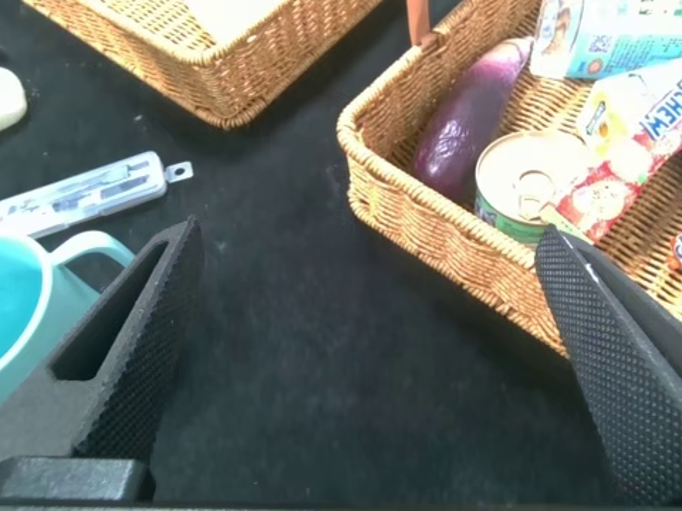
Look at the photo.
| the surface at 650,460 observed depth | 8 cm. |
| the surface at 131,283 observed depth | 10 cm. |
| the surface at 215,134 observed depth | 36 cm. |
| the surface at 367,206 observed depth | 30 cm. |
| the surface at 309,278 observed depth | 29 cm. |
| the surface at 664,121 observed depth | 23 cm. |
